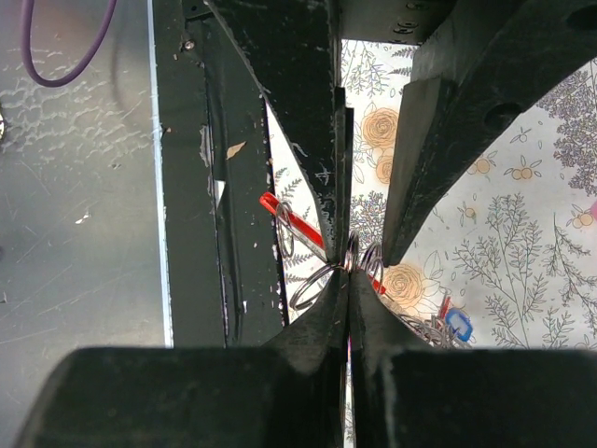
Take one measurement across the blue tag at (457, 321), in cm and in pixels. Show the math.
Actual span ≈ 2.7 cm
Edges: (450, 310), (469, 337)
Apparent span = sqrt((469 - 450)^2 + (337 - 310)^2) = 33 px
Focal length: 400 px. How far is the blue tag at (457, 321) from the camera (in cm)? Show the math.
Distance = focal length * actual span / apparent span = 400 * 2.7 / 33 = 32.7 cm
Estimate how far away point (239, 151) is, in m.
0.411
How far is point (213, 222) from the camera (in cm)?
40.6
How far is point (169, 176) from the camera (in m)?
0.424
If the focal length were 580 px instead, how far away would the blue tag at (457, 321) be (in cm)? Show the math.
Distance = focal length * actual span / apparent span = 580 * 2.7 / 33 = 47.5 cm
